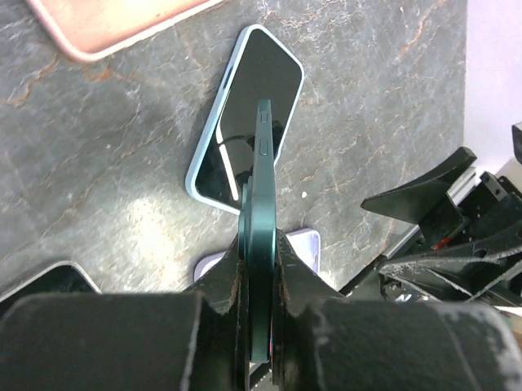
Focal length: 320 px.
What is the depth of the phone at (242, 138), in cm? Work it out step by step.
Physical size ~ 15.2 cm
Edge pixels: (217, 207), (278, 41)
Size in pixels = sqrt((278 - 217)**2 + (207 - 41)**2) = 177 px
Distance from the camera = focal length * physical size / size in pixels = 320 * 15.2 / 177 = 27.5 cm
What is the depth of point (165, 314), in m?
0.039
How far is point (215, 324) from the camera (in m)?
0.054
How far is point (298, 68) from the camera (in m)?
0.294
